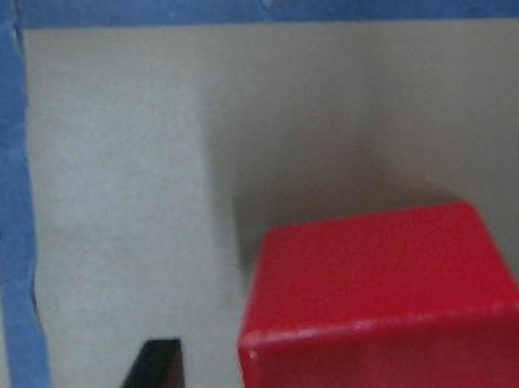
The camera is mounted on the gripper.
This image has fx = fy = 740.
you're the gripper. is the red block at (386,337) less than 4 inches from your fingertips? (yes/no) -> Yes.
